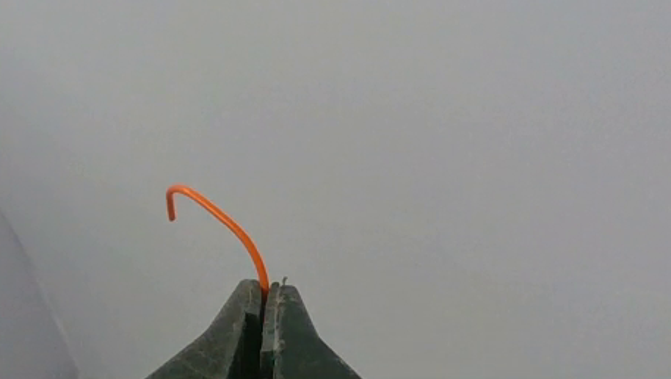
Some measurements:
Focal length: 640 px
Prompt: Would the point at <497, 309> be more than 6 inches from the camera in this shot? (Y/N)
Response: Y

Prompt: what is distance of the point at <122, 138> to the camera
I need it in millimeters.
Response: 451 millimeters

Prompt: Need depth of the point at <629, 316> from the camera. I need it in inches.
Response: 11.0 inches

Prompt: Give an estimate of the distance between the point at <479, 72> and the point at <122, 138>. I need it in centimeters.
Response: 28.3 centimeters

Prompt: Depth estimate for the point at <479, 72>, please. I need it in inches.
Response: 10.4 inches

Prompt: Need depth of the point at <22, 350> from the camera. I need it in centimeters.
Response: 72.5 centimeters

